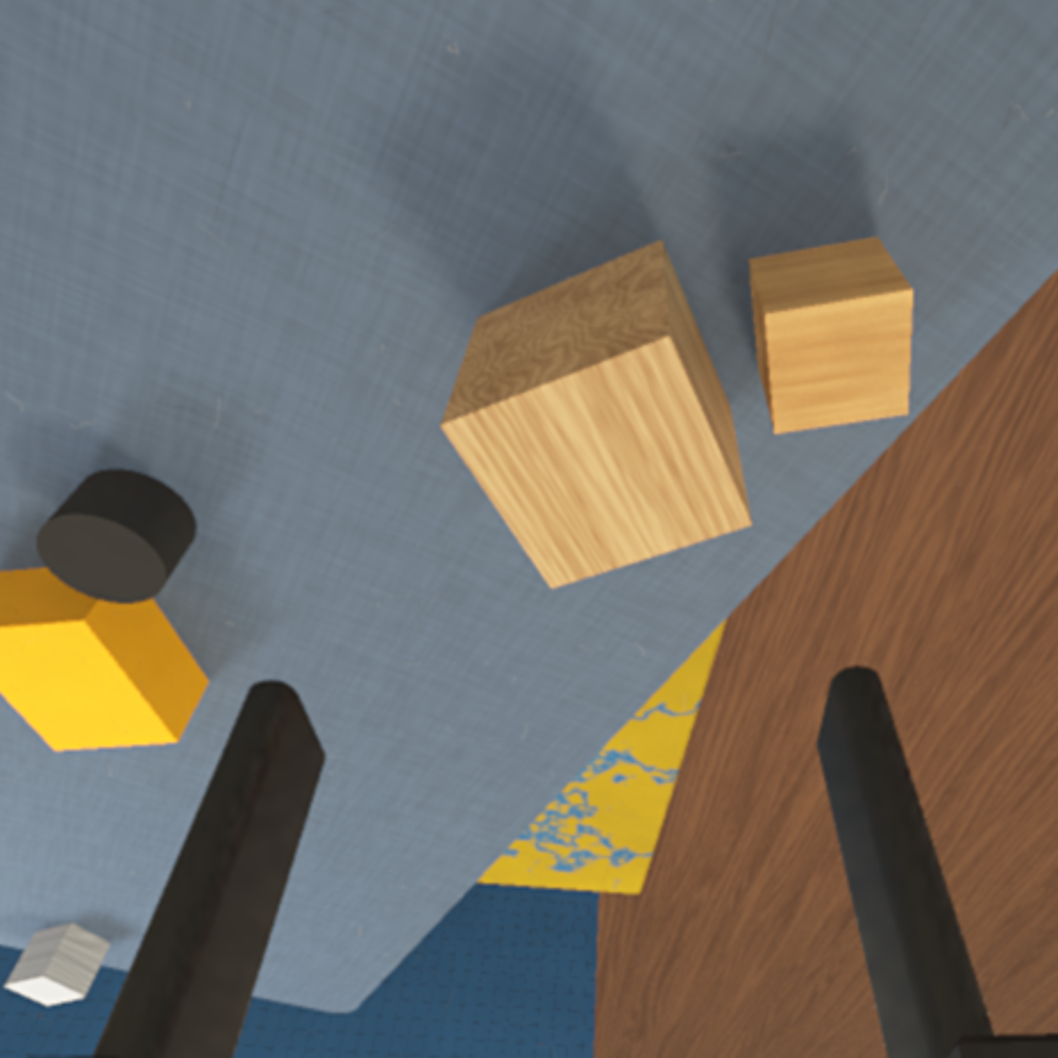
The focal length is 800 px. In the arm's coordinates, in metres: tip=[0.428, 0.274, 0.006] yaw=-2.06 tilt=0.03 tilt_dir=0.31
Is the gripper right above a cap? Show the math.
Cap: at (116, 536)
Where the gripper would land: (589, 438)
Gap right in the picture ≈ -0.151 m
Gap up in the picture ≈ -0.057 m
Picture right, in the arm's axes = (cos(yaw), sin(yaw)) = (cos(-2.06), sin(-2.06)) = (-0.470, -0.883)
Picture up, in the arm's axes = (-sin(yaw), cos(yaw)) = (0.883, -0.470)
Move = gap right × picture right + gap up × picture up = -0.151 × (-0.470, -0.883) + (-0.057) × (0.883, -0.470) = (0.021, 0.160) m
Goal = tip + move = (0.428, 0.274) + (0.021, 0.160) = (0.449, 0.434) m
Distance to move = √(0.021² + 0.160²) = 0.161 m
Lined up (within 0.02 m)? 0.161 ≥ 0.02, so no
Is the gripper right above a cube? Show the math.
Cube: at (600, 421)
Where the gripper would land: (589, 438)
Gap right in the picture ≈ 0.003 m
Gap up in the picture ≈ 0.005 m
Picture right, in the arm's axes = (cos(yaw), sin(yaw)) = (cos(-2.06), sin(-2.06)) = (-0.470, -0.883)
Picture up, in the arm's axes = (-sin(yaw), cos(yaw)) = (0.883, -0.470)
Move = gap right × picture right + gap up × picture up = 0.003 × (-0.470, -0.883) + 0.005 × (0.883, -0.470) = (0.003, -0.005) m
Goal = tip + move = (0.428, 0.274) + (0.003, -0.005) = (0.431, 0.269) m
Distance to move = √(0.003² + (-0.005)²) = 0.006 m
Lined up (within 0.02 m)? 0.006 < 0.02, so yes
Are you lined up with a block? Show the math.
Block: at (80, 661)
Where the gripper would land: (589, 438)
Gap right in the picture ≈ -0.182 m
Gap up in the picture ≈ -0.108 m
Picture right, in the arm's axes = (cos(yaw), sin(yaw)) = (cos(-2.06), sin(-2.06)) = (-0.470, -0.883)
Picture up, in the arm's axes = (-sin(yaw), cos(yaw)) = (0.883, -0.470)
Move = gap right × picture right + gap up × picture up = -0.182 × (-0.470, -0.883) + (-0.108) × (0.883, -0.470) = (-0.010, 0.211) m
Goal = tip + move = (0.428, 0.274) + (-0.010, 0.211) = (0.418, 0.485) m
Distance to move = √((-0.010)² + 0.211²) = 0.211 m
Lined up (within 0.02 m)? 0.211 ≥ 0.02, so no
